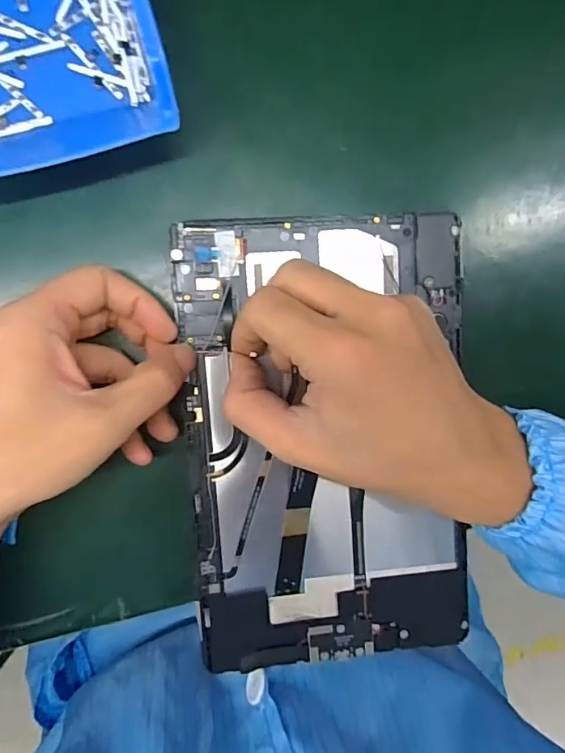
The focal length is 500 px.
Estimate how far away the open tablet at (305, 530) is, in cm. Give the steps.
Edges: (313, 218), (342, 658)
Real size ~ 23.7 cm
Apparent size = sqrt((342 - 313)**2 + (658 - 218)**2) = 441 px
Depth = focal length * real size / apparent size = 500 * 23.7 / 441 = 26.9 cm
